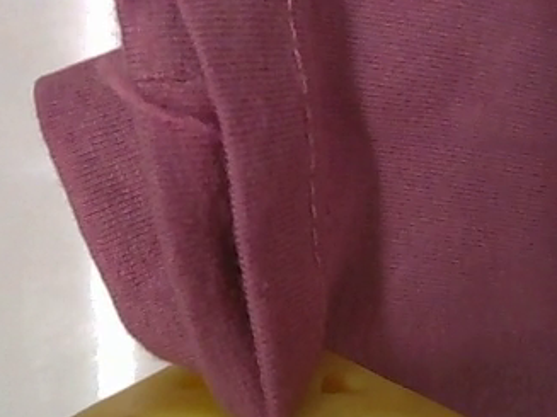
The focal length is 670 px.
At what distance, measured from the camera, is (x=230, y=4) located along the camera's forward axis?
67 millimetres

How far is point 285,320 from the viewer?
0.240ft

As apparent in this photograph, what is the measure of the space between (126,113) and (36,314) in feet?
0.21

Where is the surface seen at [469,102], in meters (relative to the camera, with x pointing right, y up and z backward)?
(0.027, 0.015, -0.093)

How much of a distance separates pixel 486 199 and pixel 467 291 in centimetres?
1.4

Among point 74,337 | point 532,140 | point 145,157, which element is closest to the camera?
point 145,157

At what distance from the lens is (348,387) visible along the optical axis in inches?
3.22

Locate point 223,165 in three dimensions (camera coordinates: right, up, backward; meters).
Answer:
(-0.006, 0.005, -0.070)

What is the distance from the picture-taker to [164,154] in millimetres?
70

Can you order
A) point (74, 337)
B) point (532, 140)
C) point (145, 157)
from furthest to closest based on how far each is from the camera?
point (74, 337)
point (532, 140)
point (145, 157)

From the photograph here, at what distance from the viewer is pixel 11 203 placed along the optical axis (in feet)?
0.39

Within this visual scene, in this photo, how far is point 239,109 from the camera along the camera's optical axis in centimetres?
6.8

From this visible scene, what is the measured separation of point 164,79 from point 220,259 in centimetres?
2.0

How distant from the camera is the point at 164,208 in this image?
0.232 feet

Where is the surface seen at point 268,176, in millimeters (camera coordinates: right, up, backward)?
(-1, 3, -70)

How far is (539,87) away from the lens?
93 mm

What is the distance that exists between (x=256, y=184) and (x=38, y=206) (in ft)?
0.21

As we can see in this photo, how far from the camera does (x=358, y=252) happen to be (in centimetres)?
9.6

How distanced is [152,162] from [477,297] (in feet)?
0.18

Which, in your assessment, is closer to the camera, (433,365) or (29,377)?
(433,365)

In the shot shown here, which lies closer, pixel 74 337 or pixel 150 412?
pixel 150 412

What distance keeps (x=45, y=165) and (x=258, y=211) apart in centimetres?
6.3

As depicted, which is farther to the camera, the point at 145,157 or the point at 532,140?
the point at 532,140
